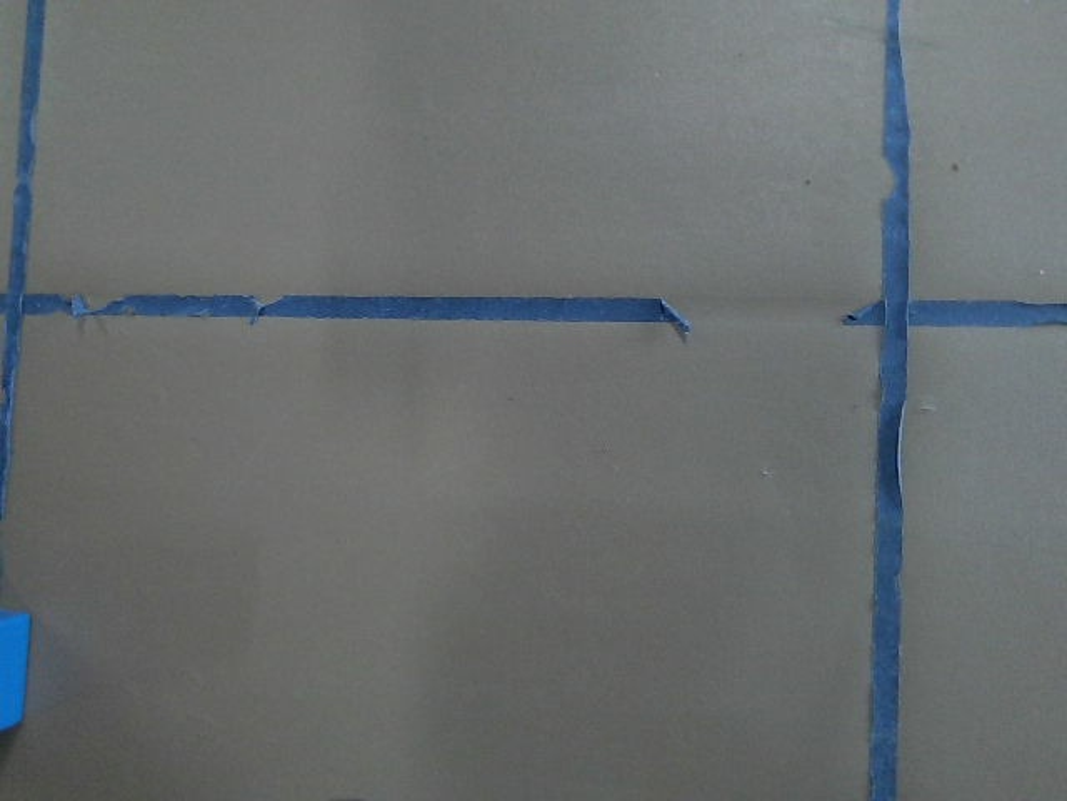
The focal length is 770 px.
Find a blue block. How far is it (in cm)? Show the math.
Location: (12, 621)
Edge pixels: (15, 613), (15, 725)
Apparent span = 725 − 613 = 112 px
Actual span ≈ 5.1 cm
Depth = focal length × actual span ÷ apparent span = 770 × 5.1 ÷ 112 = 35.1 cm
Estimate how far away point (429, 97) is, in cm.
33.9
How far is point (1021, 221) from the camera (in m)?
0.294
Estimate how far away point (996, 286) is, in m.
0.294
